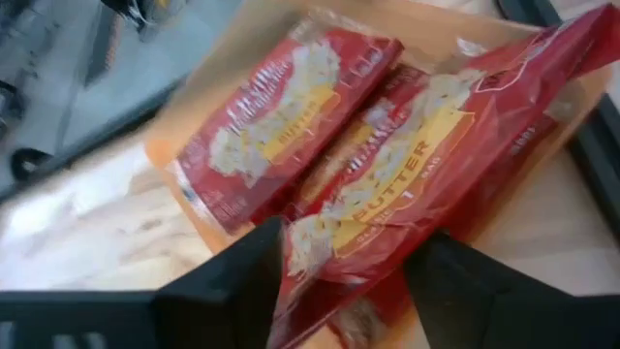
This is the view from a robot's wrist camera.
Prompt: Would the surface at <584, 207> be more than 0.098 meters from the camera in this shot? (yes/no)
Response: yes

Prompt: what is distance between the surface at <584, 207> and the surface at <51, 63>
A rough figure will do.
Response: Straight-line distance, the surface at <584, 207> to the surface at <51, 63>: 4.47 meters.

Prompt: Depth estimate for the surface at <551, 122>, please. A rough figure will do.
Response: Seen from the camera, the surface at <551, 122> lies at a depth of 0.13 meters.

Prompt: Judge whether the surface at <424, 72> lies more than 0.09 meters away from the camera. (yes/no)
Response: yes

Prompt: Say whether the surface at <233, 199> is located less than 0.4 meters from the camera that shot this. (yes/no)
Response: yes

Prompt: Looking at this photo, what's the depth of the surface at <174, 282>? A rough figure will do.
Response: The camera is separated from the surface at <174, 282> by 0.06 meters.

Prompt: How far back from the lens is the surface at <259, 173>? A rough figure will do.
Response: From the lens, the surface at <259, 173> is about 0.20 meters away.

